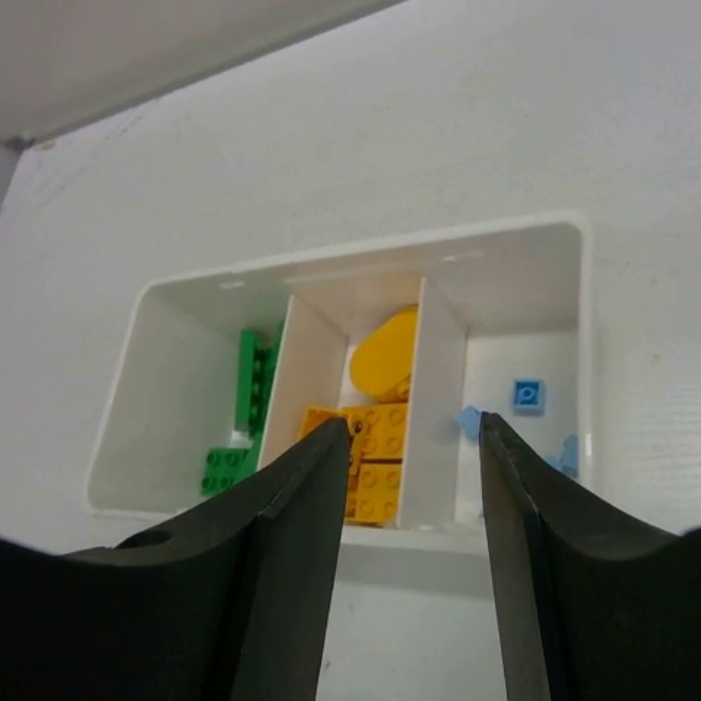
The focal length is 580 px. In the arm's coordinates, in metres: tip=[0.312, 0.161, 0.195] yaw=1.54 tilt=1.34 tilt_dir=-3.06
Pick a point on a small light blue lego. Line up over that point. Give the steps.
Small light blue lego: pixel (468, 419)
Spot straight below the gripper: (572, 525)
Error right in the image ~ -0.045 m
Error up in the image ~ 0.056 m
Image right, in the arm's axes = (cos(yaw), sin(yaw)) = (cos(1.54), sin(1.54)) = (0.031, 1.000)
Image up, in the arm's axes = (-sin(yaw), cos(yaw)) = (-1.000, 0.031)
Move = error right * image right + error up * image up = -0.045 * (0.031, 1.000) + 0.056 * (-1.000, 0.031) = (-0.057, -0.043) m
New position = tip + move = (0.312, 0.161) + (-0.057, -0.043) = (0.255, 0.118) m
Distance to move = sqrt((-0.057)**2 + (-0.043)**2) = 0.071 m
Lined up before moving (within 0.02 m)? 0.071 >= 0.02, so no
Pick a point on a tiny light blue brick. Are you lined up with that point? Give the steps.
Tiny light blue brick: pixel (526, 390)
Spot straight below the gripper: (572, 525)
Error right in the image ~ -0.013 m
Error up in the image ~ 0.070 m
Image right, in the arm's axes = (cos(yaw), sin(yaw)) = (cos(1.54), sin(1.54)) = (0.031, 1.000)
Image up, in the arm's axes = (-sin(yaw), cos(yaw)) = (-1.000, 0.031)
Move = error right * image right + error up * image up = -0.013 * (0.031, 1.000) + 0.070 * (-1.000, 0.031) = (-0.070, -0.011) m
New position = tip + move = (0.312, 0.161) + (-0.070, -0.011) = (0.242, 0.150) m
Distance to move = sqrt((-0.070)**2 + (-0.011)**2) = 0.071 m
Lined up (within 0.02 m)? 0.071 >= 0.02, so no
